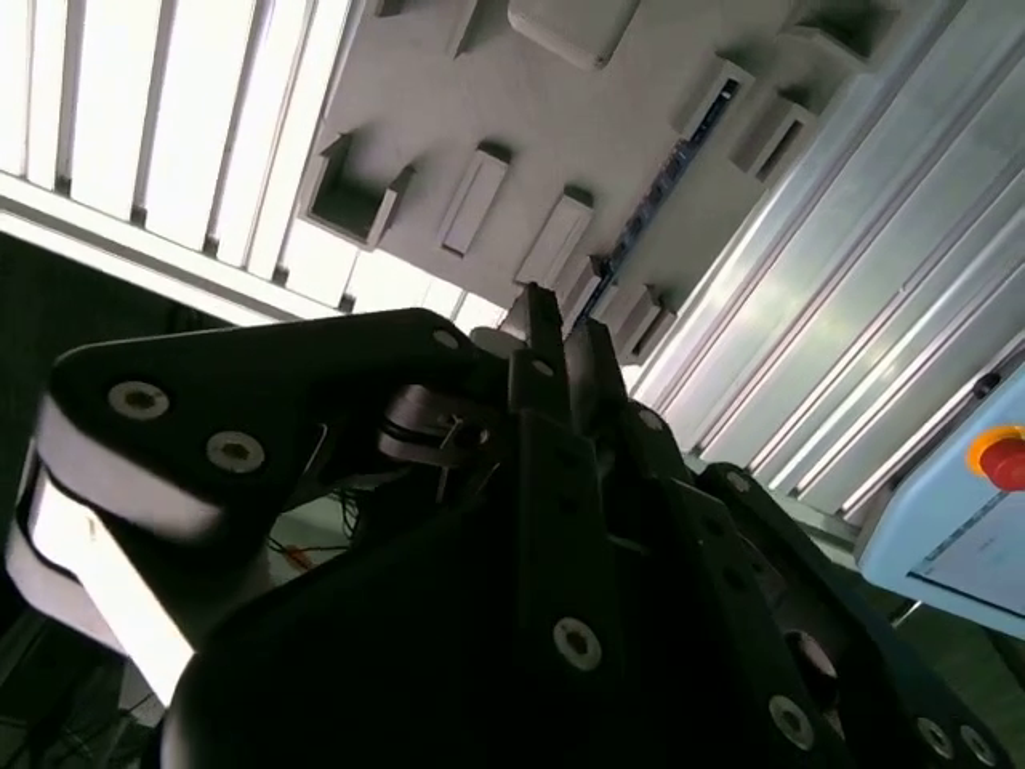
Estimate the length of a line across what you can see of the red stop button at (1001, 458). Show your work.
True size ≈ 2.8 cm
Opposite edges: (1001, 439), (1001, 489)
Size in the image = 489 - 439 = 50 px
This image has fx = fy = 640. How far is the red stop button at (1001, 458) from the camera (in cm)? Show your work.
Distance = focal length * true size / size in the image = 640 * 2.8 / 50 = 35.8 cm
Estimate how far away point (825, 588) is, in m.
0.10
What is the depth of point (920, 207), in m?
0.32
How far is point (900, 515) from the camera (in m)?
0.39
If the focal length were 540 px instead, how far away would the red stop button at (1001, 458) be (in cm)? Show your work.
Distance = focal length * true size / size in the image = 540 * 2.8 / 50 = 30.2 cm
